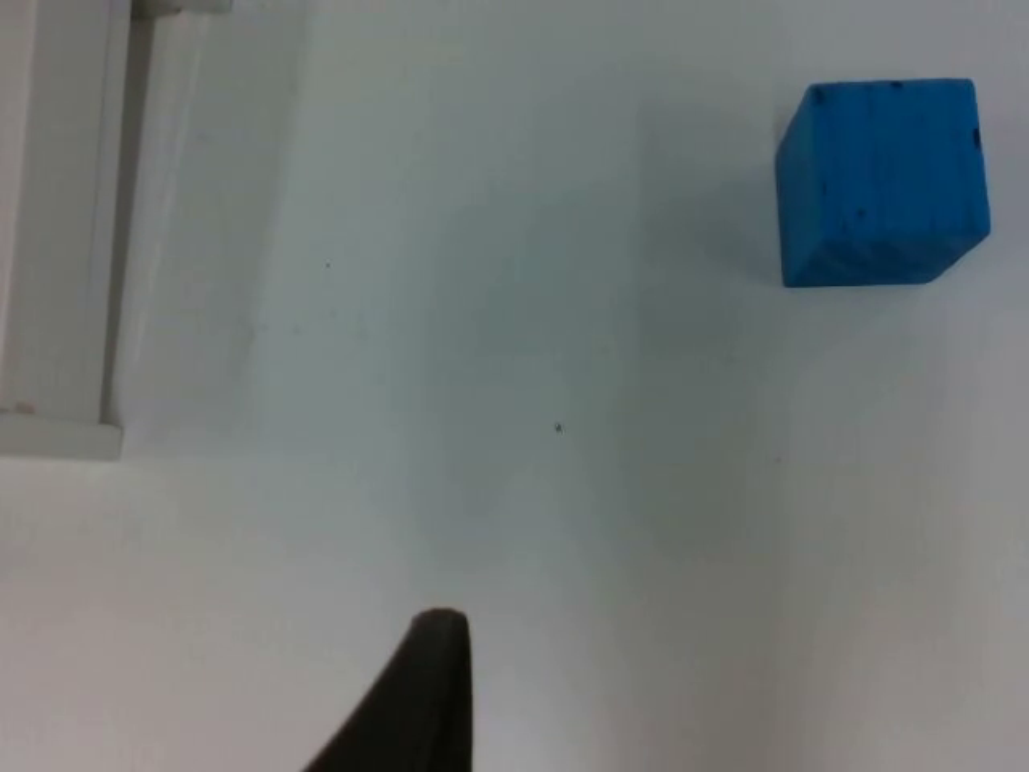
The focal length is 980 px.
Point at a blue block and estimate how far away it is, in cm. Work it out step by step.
Location: (880, 169)
Endpoints: (779, 188), (984, 178)
Size in pixels = √((984 − 779)² + (188 − 178)²) = 205 px
Actual size ≈ 6.5 cm
Distance = focal length × actual size / size in pixels = 980 × 6.5 / 205 = 31.1 cm
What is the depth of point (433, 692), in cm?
9.4
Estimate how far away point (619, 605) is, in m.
0.319
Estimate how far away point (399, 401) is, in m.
0.337
